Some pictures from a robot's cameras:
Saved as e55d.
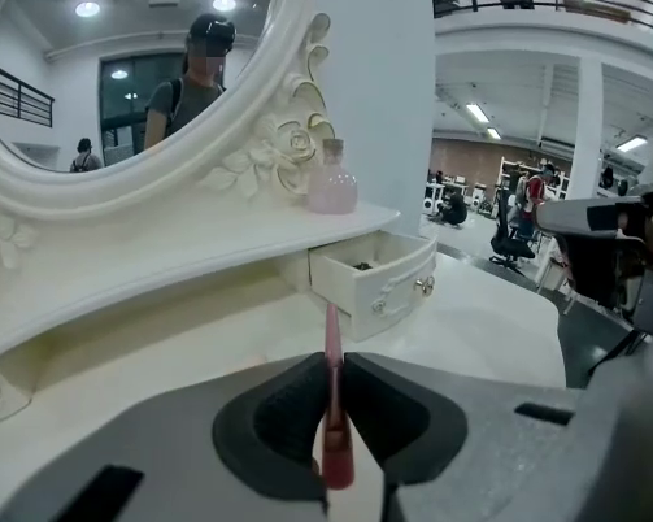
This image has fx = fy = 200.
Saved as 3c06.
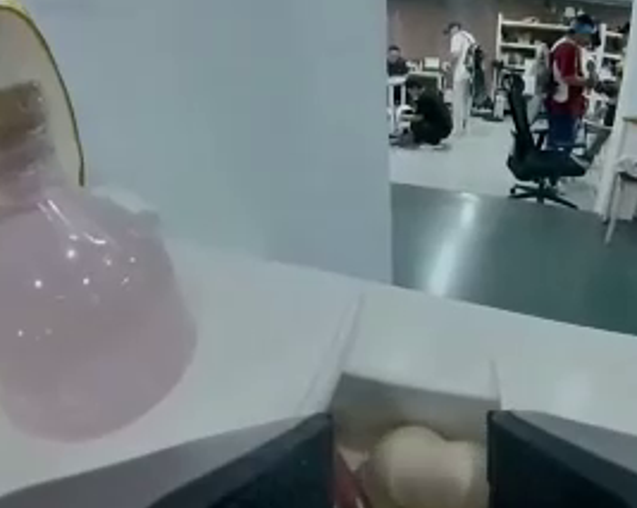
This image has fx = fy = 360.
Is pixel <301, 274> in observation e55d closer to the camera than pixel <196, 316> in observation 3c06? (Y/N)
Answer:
N
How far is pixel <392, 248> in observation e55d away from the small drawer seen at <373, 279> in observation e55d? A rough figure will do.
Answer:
Approximately 15 centimetres
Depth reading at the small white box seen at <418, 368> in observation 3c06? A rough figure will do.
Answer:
Approximately 15 centimetres
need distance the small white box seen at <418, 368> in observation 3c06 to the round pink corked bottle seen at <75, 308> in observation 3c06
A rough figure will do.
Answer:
Approximately 13 centimetres
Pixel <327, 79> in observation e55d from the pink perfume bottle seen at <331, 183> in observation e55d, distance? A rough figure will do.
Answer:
Approximately 22 centimetres
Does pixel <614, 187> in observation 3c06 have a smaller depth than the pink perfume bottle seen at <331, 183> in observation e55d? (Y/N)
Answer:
N
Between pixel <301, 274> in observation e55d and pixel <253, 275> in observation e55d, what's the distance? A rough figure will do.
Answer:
Approximately 9 centimetres
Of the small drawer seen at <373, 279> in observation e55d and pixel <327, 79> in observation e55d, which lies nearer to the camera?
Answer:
The small drawer seen at <373, 279> in observation e55d
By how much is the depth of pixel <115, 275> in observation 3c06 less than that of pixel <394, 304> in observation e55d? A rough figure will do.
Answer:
8 centimetres
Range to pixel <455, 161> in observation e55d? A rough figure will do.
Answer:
Approximately 357 centimetres
